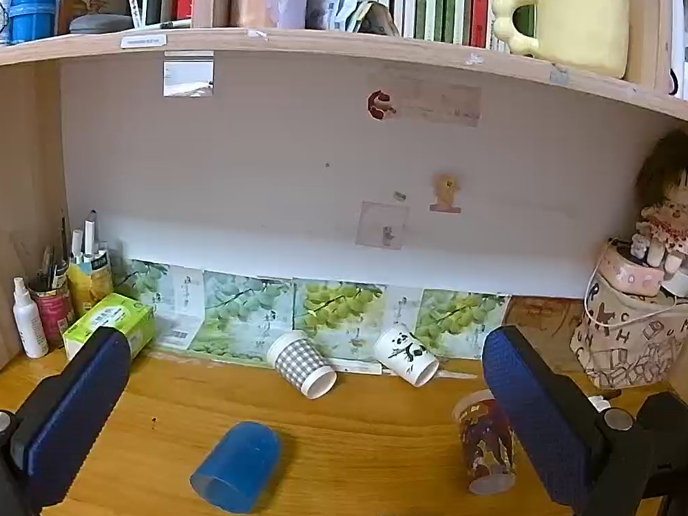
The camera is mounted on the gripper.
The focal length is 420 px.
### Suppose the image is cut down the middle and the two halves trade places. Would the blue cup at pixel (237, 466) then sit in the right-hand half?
Yes

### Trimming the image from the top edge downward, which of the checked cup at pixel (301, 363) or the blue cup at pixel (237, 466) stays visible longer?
The blue cup

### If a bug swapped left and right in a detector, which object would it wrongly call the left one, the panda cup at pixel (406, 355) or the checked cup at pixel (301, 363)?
The panda cup

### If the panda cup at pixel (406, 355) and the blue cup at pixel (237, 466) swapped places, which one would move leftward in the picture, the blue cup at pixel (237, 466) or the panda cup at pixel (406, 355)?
The panda cup

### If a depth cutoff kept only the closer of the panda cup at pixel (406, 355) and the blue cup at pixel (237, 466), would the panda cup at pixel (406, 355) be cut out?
Yes

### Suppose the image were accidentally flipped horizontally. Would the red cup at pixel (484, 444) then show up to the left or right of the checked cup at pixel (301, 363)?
Left

